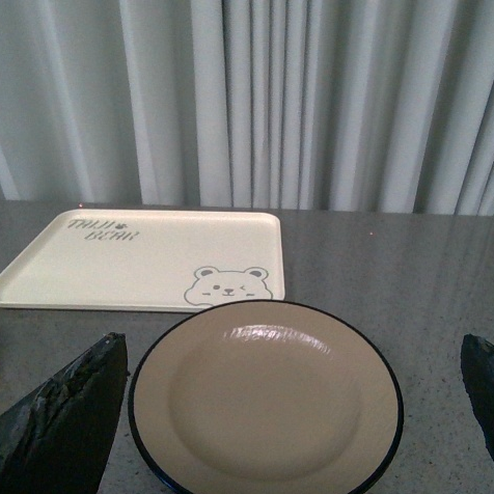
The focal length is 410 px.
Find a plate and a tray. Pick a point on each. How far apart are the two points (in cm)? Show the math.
Plate: pixel (262, 399), depth: about 36.9 cm
Tray: pixel (143, 259), depth: about 60.3 cm
Gap across the image: about 20.6 cm
Depth gap = 60.3 - 36.9 = 23.4 cm
Distance = sqrt(gap across the image^2 + depth gap^2) = sqrt(20.6^2 + 23.4^2) = 31.2 cm
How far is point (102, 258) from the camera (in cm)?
60.3
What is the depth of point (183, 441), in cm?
32.0
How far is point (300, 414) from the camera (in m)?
0.354
